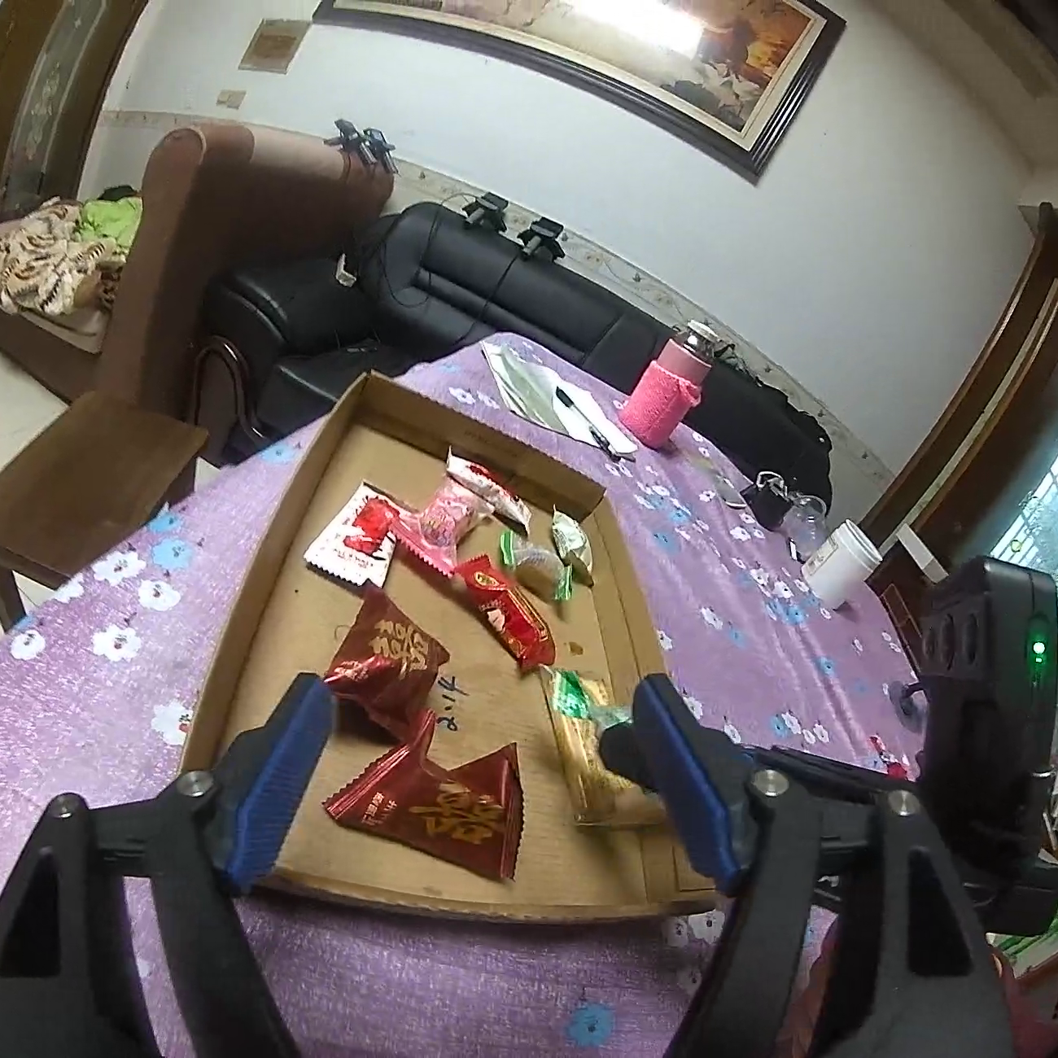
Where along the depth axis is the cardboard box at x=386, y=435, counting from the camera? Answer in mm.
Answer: Approximately 342 mm.
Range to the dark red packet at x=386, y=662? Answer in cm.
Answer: The depth is 17.5 cm.
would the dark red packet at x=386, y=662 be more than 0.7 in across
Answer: Yep.
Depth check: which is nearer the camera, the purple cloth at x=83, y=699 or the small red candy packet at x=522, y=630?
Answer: The purple cloth is nearer the lens.
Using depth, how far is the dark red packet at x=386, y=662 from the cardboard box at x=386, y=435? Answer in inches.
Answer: About 8.2 in.
